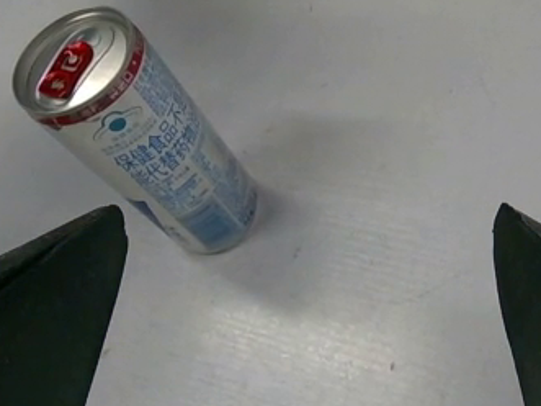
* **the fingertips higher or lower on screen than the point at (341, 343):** Higher.
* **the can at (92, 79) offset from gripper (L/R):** Left by 3.2 inches.
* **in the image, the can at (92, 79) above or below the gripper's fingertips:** Above.
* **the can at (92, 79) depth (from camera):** 9.3 inches.
